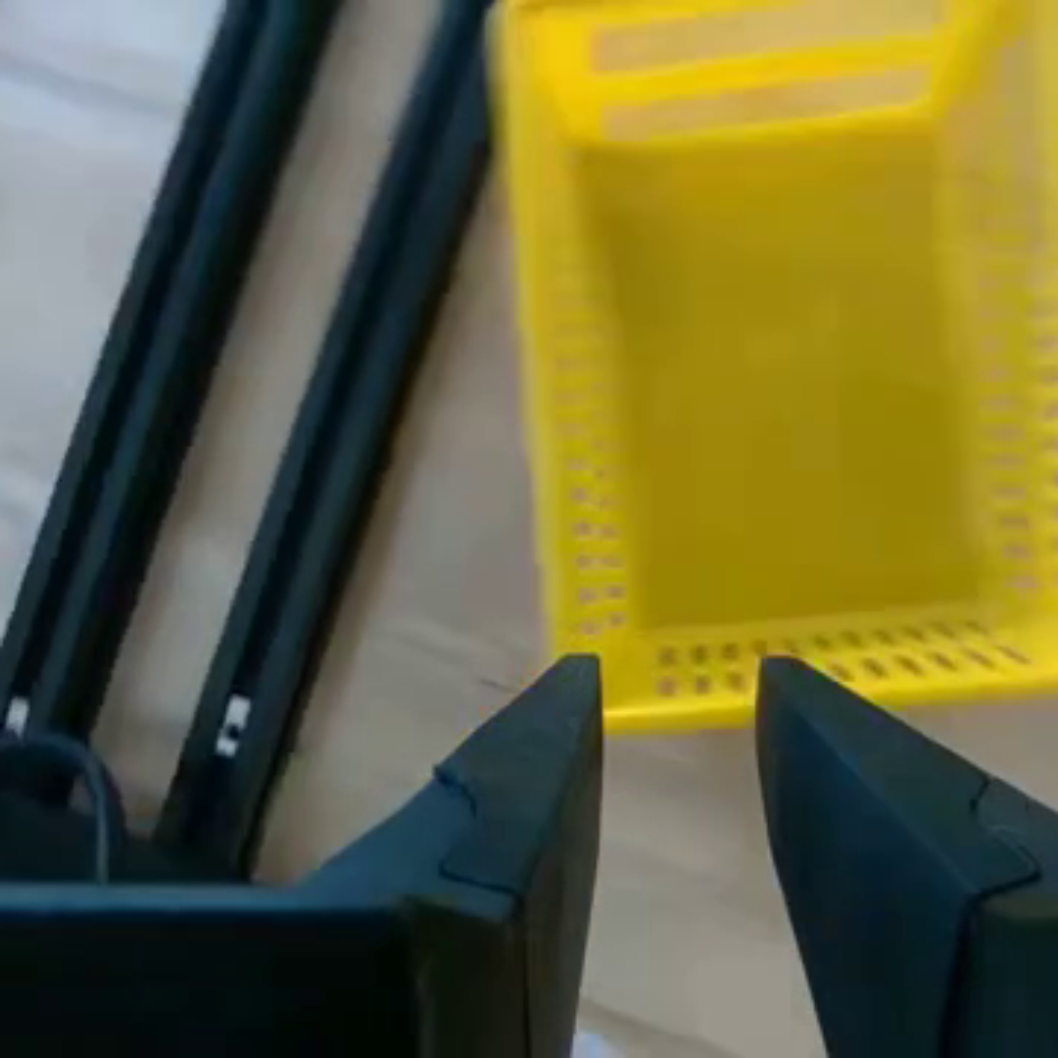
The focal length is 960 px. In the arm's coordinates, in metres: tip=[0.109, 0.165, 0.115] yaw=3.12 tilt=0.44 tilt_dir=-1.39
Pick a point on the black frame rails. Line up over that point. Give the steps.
Black frame rails: pixel (327, 445)
Where the gripper would land: (699, 656)
Offset right in the image: about -0.094 m
Offset up in the image: about 0.054 m
Image right, in the arm's axes = (cos(yaw), sin(yaw)) = (cos(3.12), sin(3.12)) = (-1.000, 0.022)
Image up, in the arm's axes = (-sin(yaw), cos(yaw)) = (-0.022, -1.000)
Move = offset right * image right + offset up * image up = -0.094 * (-1.000, 0.022) + 0.054 * (-0.022, -1.000) = (0.093, -0.056) m
Goal = tip + move = (0.109, 0.165) + (0.093, -0.056) = (0.202, 0.109) m
Distance to move = sqrt(0.093^2 + (-0.056)^2) = 0.109 m
Lined up to begin with (within 0.02 m)? 0.109 >= 0.02, so no
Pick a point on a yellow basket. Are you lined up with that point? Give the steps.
Yellow basket: pixel (821, 351)
Where the gripper would land: (699, 656)
Offset right in the image: about 0.031 m
Offset up in the image: about 0.078 m
Image right, in the arm's axes = (cos(yaw), sin(yaw)) = (cos(3.12), sin(3.12)) = (-1.000, 0.022)
Image up, in the arm's axes = (-sin(yaw), cos(yaw)) = (-0.022, -1.000)
Move = offset right * image right + offset up * image up = 0.031 * (-1.000, 0.022) + 0.078 * (-0.022, -1.000) = (-0.033, -0.077) m
Goal = tip + move = (0.109, 0.165) + (-0.033, -0.077) = (0.076, 0.088) m
Distance to move = sqrt((-0.033)^2 + (-0.077)^2) = 0.084 m
Lined up (within 0.02 m)? 0.084 >= 0.02, so no
